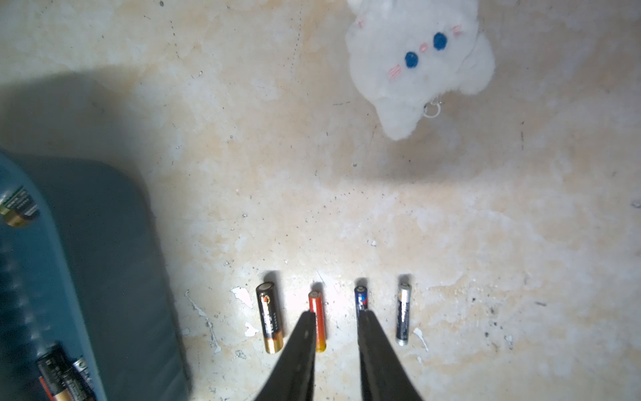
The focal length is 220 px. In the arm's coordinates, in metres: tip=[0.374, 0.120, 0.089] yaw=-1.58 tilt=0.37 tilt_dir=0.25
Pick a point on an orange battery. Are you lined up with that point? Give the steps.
Orange battery: at (317, 301)
Where the gripper would land: (343, 258)
Offset right in the picture ≈ -0.019 m
Offset up in the picture ≈ -0.029 m
Picture right, in the arm's axes = (cos(yaw), sin(yaw)) = (cos(-1.58), sin(-1.58)) = (-0.009, -1.000)
Picture up, in the arm's axes = (-sin(yaw), cos(yaw)) = (1.000, -0.009)
Move = offset right × picture right + offset up × picture up = -0.019 × (-0.009, -1.000) + (-0.029) × (1.000, -0.009) = (-0.029, 0.019) m
Target = tip + move = (0.374, 0.120) + (-0.029, 0.019) = (0.345, 0.139) m
Distance to move = √((-0.029)² + 0.019²) = 0.035 m
Lined up (within 0.02 m)? 0.035 ≥ 0.02, so no
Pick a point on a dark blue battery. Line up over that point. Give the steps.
Dark blue battery: at (361, 300)
Where the gripper would land: (343, 258)
Offset right in the picture ≈ 0.014 m
Offset up in the picture ≈ -0.026 m
Picture right, in the arm's axes = (cos(yaw), sin(yaw)) = (cos(-1.58), sin(-1.58)) = (-0.009, -1.000)
Picture up, in the arm's axes = (-sin(yaw), cos(yaw)) = (1.000, -0.009)
Move = offset right × picture right + offset up × picture up = 0.014 × (-0.009, -1.000) + (-0.026) × (1.000, -0.009) = (-0.026, -0.014) m
Target = tip + move = (0.374, 0.120) + (-0.026, -0.014) = (0.348, 0.106) m
Distance to move = √((-0.026)² + (-0.014)²) = 0.030 m
Lined up to begin with (within 0.02 m)? 0.030 ≥ 0.02, so no
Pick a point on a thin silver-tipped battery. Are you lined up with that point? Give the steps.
Thin silver-tipped battery: at (403, 312)
Where the gripper would land: (343, 258)
Offset right in the picture ≈ 0.044 m
Offset up in the picture ≈ -0.034 m
Picture right, in the arm's axes = (cos(yaw), sin(yaw)) = (cos(-1.58), sin(-1.58)) = (-0.009, -1.000)
Picture up, in the arm's axes = (-sin(yaw), cos(yaw)) = (1.000, -0.009)
Move = offset right × picture right + offset up × picture up = 0.044 × (-0.009, -1.000) + (-0.034) × (1.000, -0.009) = (-0.034, -0.044) m
Target = tip + move = (0.374, 0.120) + (-0.034, -0.044) = (0.340, 0.076) m
Distance to move = √((-0.034)² + (-0.044)²) = 0.056 m
Lined up (within 0.02 m)? 0.056 ≥ 0.02, so no
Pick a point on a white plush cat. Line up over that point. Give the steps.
White plush cat: at (420, 58)
Where the gripper would land: (343, 258)
Offset right in the picture ≈ 0.038 m
Offset up in the picture ≈ 0.114 m
Picture right, in the arm's axes = (cos(yaw), sin(yaw)) = (cos(-1.58), sin(-1.58)) = (-0.009, -1.000)
Picture up, in the arm's axes = (-sin(yaw), cos(yaw)) = (1.000, -0.009)
Move = offset right × picture right + offset up × picture up = 0.038 × (-0.009, -1.000) + 0.114 × (1.000, -0.009) = (0.114, -0.039) m
Target = tip + move = (0.374, 0.120) + (0.114, -0.039) = (0.488, 0.081) m
Distance to move = √(0.114² + (-0.039)²) = 0.120 m
Lined up to begin with (within 0.02 m)? 0.120 ≥ 0.02, so no
